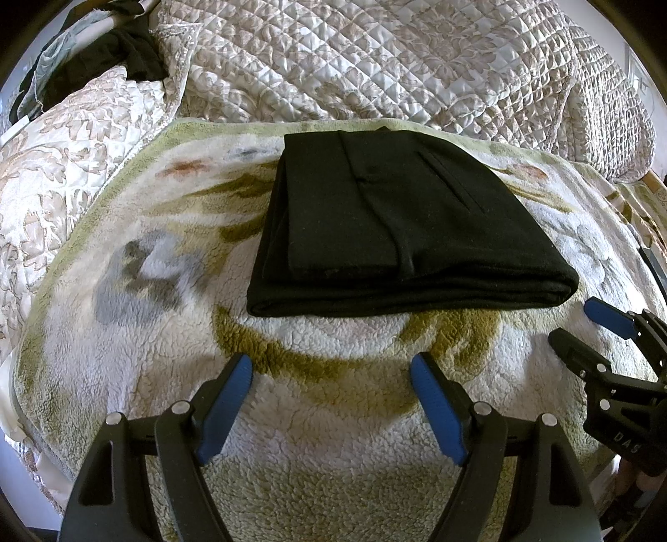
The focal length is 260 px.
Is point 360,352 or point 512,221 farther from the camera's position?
point 512,221

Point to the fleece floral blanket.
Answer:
[324, 417]

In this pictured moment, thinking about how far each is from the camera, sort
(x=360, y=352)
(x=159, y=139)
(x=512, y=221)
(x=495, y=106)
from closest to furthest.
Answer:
(x=360, y=352), (x=512, y=221), (x=159, y=139), (x=495, y=106)

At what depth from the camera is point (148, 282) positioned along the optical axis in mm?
136

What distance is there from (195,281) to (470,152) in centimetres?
37.9

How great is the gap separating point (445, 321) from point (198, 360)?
5.06 inches

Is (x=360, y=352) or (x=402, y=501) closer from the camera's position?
(x=402, y=501)

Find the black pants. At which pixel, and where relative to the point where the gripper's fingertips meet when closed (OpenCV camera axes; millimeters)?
(400,217), offset (39, -73, 3)

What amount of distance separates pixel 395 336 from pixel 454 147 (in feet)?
0.66

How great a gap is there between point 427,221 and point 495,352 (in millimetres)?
80

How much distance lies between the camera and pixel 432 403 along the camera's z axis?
0.08 m

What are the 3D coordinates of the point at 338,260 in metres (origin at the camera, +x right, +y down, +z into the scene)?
(0.004, -0.012, 0.114)

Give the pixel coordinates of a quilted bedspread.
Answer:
[375,53]

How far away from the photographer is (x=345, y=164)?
172 mm

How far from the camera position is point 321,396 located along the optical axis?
0.343 feet

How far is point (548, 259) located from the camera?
0.388 feet

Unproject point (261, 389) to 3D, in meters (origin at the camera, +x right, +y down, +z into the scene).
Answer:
(-0.030, 0.046, 0.106)

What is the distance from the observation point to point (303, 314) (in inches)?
5.21

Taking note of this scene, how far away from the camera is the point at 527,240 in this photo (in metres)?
0.13

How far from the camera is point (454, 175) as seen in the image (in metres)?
0.17
